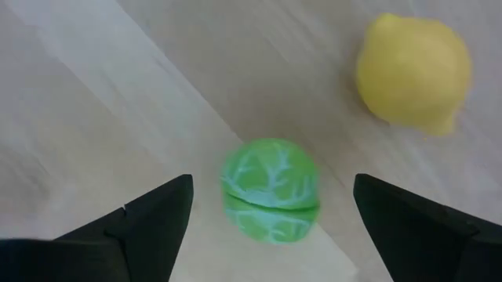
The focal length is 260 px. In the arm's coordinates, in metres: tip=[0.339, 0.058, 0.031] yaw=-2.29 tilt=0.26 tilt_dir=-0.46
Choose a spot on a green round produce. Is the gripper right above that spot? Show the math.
Green round produce: at (271, 171)
Where the gripper would land: (276, 187)
Error right in the picture ≈ -0.002 m
Error up in the picture ≈ 0.007 m
Picture right, in the arm's axes = (cos(yaw), sin(yaw)) = (cos(-2.29), sin(-2.29)) = (-0.659, -0.752)
Picture up, in the arm's axes = (-sin(yaw), cos(yaw)) = (0.752, -0.659)
Move = error right × picture right + error up × picture up = -0.002 × (-0.659, -0.752) + 0.007 × (0.752, -0.659) = (0.007, -0.003) m
New position = tip + move = (0.339, 0.058) + (0.007, -0.003) = (0.346, 0.055) m
Length of the move = √(0.007² + (-0.003)²) = 0.008 m
Lined up (within 0.02 m)? 0.008 < 0.02, so yes
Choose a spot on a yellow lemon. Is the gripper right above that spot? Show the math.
Yellow lemon: at (413, 63)
Where the gripper would land: (276, 187)
Error right in the picture ≈ 0.055 m
Error up in the picture ≈ 0.052 m
Picture right, in the arm's axes = (cos(yaw), sin(yaw)) = (cos(-2.29), sin(-2.29)) = (-0.659, -0.752)
Picture up, in the arm's axes = (-sin(yaw), cos(yaw)) = (0.752, -0.659)
Move = error right × picture right + error up × picture up = 0.055 × (-0.659, -0.752) + 0.052 × (0.752, -0.659) = (0.003, -0.076) m
New position = tip + move = (0.339, 0.058) + (0.003, -0.076) = (0.342, -0.018) m
Length of the move = √(0.003² + (-0.076)²) = 0.076 m
Lined up (within 0.02 m)? 0.076 ≥ 0.02, so no
